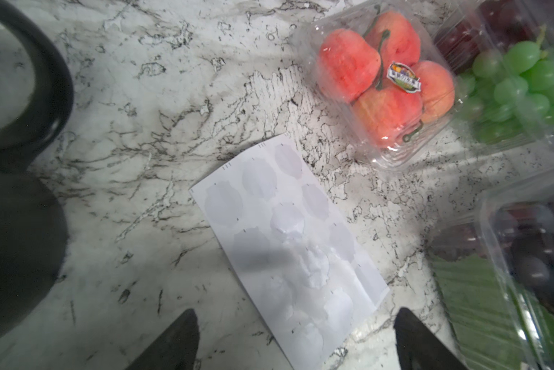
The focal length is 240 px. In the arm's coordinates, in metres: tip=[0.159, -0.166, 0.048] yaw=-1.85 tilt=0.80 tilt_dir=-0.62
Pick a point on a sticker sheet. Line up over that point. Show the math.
Sticker sheet: at (314, 283)
Going straight down, the gripper lands at: (268, 302)
Offset right in the image ≈ 0.027 m
Offset up in the image ≈ 0.008 m
Image right, in the arm's axes = (cos(yaw), sin(yaw)) = (cos(-1.85), sin(-1.85)) = (-0.276, -0.961)
Image up, in the arm's axes = (-sin(yaw), cos(yaw)) = (0.961, -0.276)
Move = offset right × image right + offset up × image up = 0.027 × (-0.276, -0.961) + 0.008 × (0.961, -0.276) = (0.000, -0.028) m
Goal = tip + move = (0.159, -0.166) + (0.000, -0.028) = (0.159, -0.194) m
Length of the move = √(0.000² + (-0.028)²) = 0.028 m
Lined up before the move (within 0.02 m)? 0.028 ≥ 0.02, so no
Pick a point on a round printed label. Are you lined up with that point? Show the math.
Round printed label: at (400, 73)
Going straight down, the gripper lands at: (268, 302)
Offset right in the image ≈ 0.070 m
Offset up in the image ≈ 0.124 m
Image right, in the arm's axes = (cos(yaw), sin(yaw)) = (cos(-1.85), sin(-1.85)) = (-0.276, -0.961)
Image up, in the arm's axes = (-sin(yaw), cos(yaw)) = (0.961, -0.276)
Move = offset right × image right + offset up × image up = 0.070 × (-0.276, -0.961) + 0.124 × (0.961, -0.276) = (0.100, -0.101) m
Goal = tip + move = (0.159, -0.166) + (0.100, -0.101) = (0.259, -0.267) m
Length of the move = √(0.100² + (-0.101)²) = 0.142 m
Lined up (within 0.02 m)? 0.142 ≥ 0.02, so no
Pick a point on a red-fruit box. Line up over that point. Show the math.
Red-fruit box: at (371, 58)
Going straight down, the gripper lands at: (268, 302)
Offset right in the image ≈ 0.051 m
Offset up in the image ≈ 0.131 m
Image right, in the arm's axes = (cos(yaw), sin(yaw)) = (cos(-1.85), sin(-1.85)) = (-0.276, -0.961)
Image up, in the arm's axes = (-sin(yaw), cos(yaw)) = (0.961, -0.276)
Move = offset right × image right + offset up × image up = 0.051 × (-0.276, -0.961) + 0.131 × (0.961, -0.276) = (0.112, -0.085) m
Goal = tip + move = (0.159, -0.166) + (0.112, -0.085) = (0.271, -0.251) m
Length of the move = √(0.112² + (-0.085)²) = 0.141 m
Lined up before the move (within 0.02 m)? 0.141 ≥ 0.02, so no
